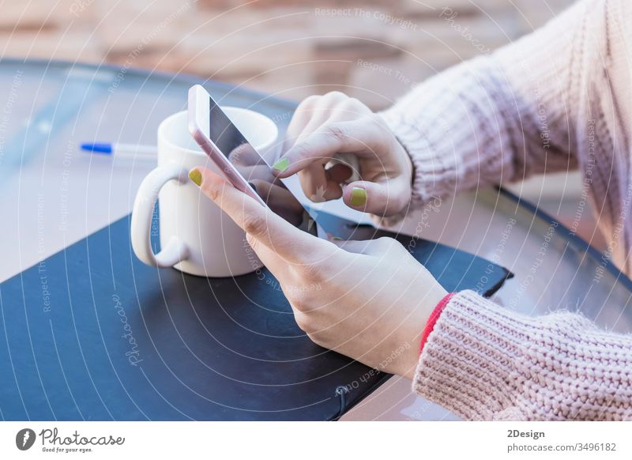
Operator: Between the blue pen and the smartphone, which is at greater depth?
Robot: the blue pen
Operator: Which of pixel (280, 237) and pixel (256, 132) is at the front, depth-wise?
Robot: pixel (280, 237)
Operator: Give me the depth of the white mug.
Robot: roughly 603mm
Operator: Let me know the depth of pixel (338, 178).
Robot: roughly 676mm
